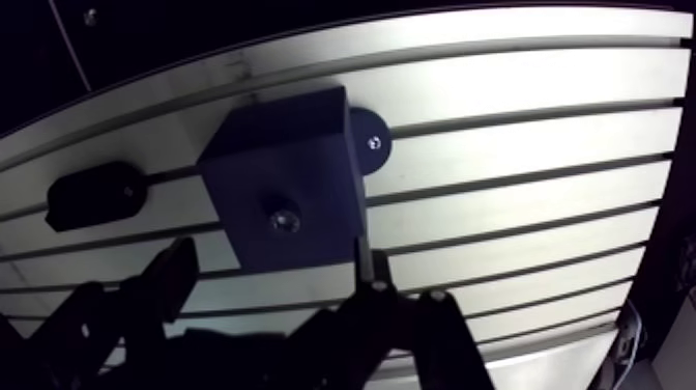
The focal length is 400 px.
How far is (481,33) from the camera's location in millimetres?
212

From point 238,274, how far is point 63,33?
1333mm

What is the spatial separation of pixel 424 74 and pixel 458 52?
26 mm

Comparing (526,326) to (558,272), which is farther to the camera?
(526,326)

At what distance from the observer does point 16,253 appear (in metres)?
0.327

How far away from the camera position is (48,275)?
0.336m

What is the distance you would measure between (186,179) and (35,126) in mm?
142

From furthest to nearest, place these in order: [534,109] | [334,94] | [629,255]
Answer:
[629,255] > [534,109] > [334,94]

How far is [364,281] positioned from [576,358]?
0.419 meters

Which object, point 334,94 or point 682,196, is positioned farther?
point 682,196

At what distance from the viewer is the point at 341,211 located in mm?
201

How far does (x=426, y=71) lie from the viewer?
0.227m

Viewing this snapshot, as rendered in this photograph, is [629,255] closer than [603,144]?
No

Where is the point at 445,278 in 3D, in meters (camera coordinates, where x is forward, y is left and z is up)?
(0.327, -0.087, -0.062)

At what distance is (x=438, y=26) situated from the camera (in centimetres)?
21.1

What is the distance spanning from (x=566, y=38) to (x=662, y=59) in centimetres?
9.0

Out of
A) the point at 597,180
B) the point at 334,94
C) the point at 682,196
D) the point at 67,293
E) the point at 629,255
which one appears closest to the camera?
the point at 334,94

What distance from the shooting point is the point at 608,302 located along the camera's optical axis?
35.8 cm

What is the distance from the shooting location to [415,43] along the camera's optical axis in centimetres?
21.7

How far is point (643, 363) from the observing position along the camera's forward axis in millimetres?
2183

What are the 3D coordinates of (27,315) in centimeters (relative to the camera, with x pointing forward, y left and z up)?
(38.6, 41.9, -14.5)

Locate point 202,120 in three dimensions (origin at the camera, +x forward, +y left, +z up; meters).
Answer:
(0.246, 0.093, 0.056)

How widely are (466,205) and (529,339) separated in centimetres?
21.5
